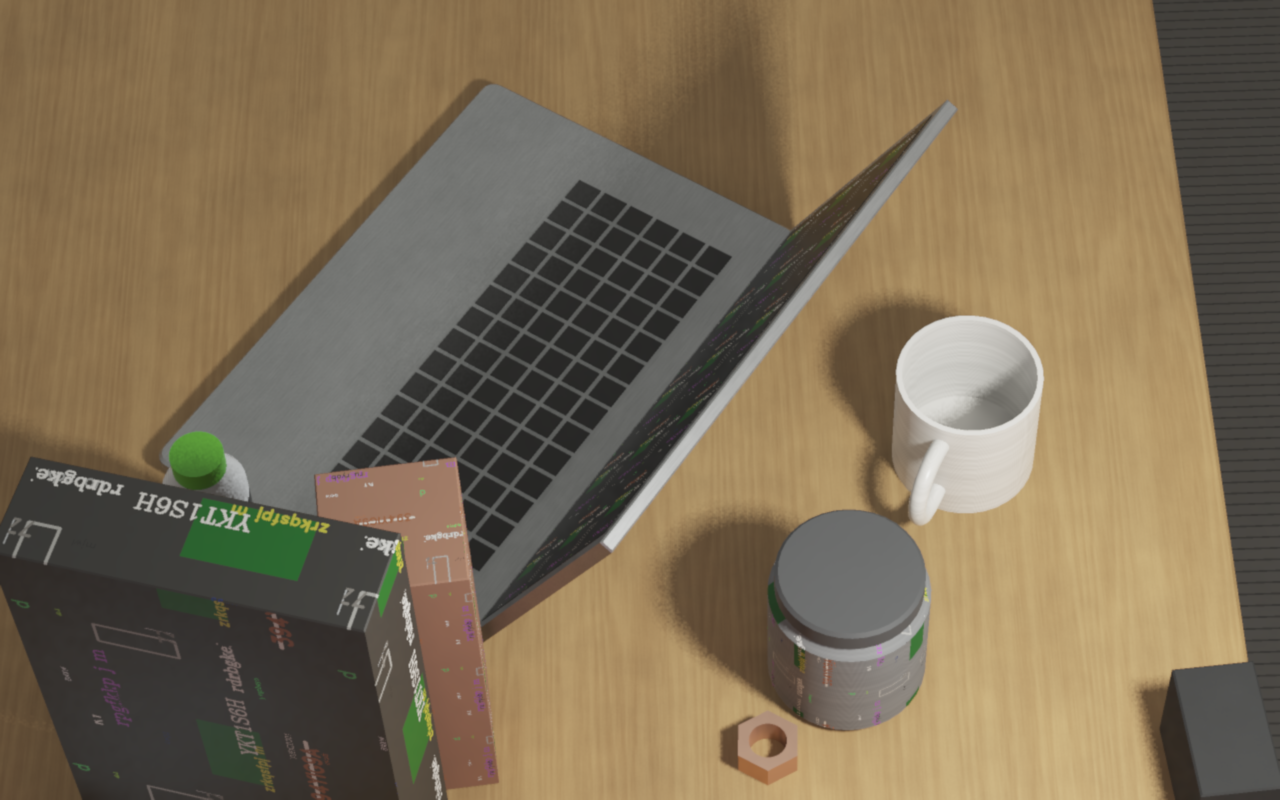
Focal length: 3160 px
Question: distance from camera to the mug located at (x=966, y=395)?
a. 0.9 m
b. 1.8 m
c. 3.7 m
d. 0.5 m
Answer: b

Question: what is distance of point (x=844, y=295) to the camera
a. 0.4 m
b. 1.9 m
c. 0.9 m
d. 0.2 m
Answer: b

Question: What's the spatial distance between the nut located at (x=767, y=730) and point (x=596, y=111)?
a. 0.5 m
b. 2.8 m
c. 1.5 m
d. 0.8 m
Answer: a

